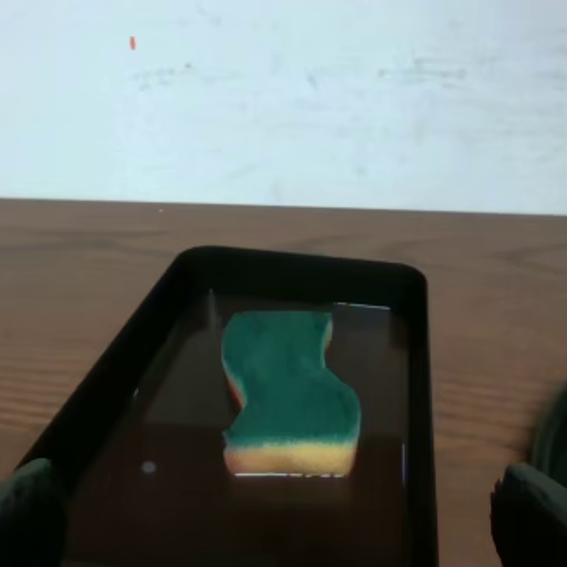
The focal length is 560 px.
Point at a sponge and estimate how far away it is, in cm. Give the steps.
Position in the image: (294, 433)
Opposite edges: (234, 393), (355, 393)
Size in the image = 355 - 234 = 121 px
Real size ~ 6.8 cm
Depth = focal length * real size / size in the image = 560 * 6.8 / 121 = 31.5 cm
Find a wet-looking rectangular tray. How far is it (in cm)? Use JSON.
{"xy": [197, 533], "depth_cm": 27.1}
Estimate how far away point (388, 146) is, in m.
0.567
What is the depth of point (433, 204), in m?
0.597
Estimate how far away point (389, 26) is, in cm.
50.7
